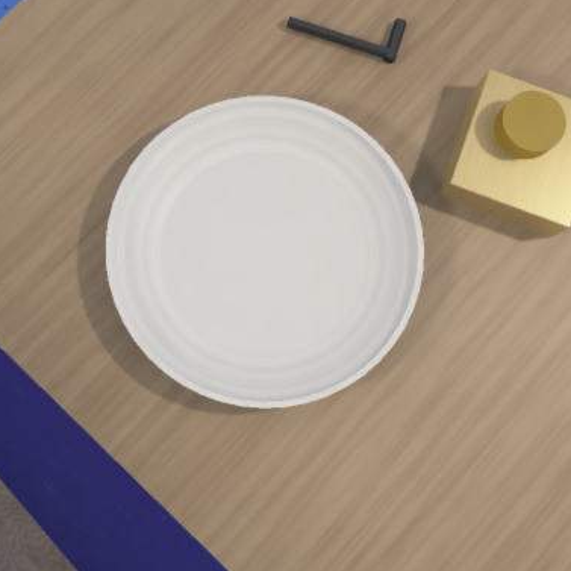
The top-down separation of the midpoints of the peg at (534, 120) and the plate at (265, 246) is 147mm.
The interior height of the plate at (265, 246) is 13mm.
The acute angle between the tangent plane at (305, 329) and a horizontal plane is 0°.
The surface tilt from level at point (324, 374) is 31°.
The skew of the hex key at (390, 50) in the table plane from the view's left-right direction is 18°.
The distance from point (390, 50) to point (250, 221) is 122mm.
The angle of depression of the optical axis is 80°.
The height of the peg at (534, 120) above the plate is 12mm.
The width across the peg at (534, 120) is 32mm.
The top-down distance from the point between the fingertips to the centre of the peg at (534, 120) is 233mm.
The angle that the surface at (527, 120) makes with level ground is 0°.
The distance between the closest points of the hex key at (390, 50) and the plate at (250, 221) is 45mm.
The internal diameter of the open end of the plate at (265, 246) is 154mm.
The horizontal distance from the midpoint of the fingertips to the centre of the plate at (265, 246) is 112mm.
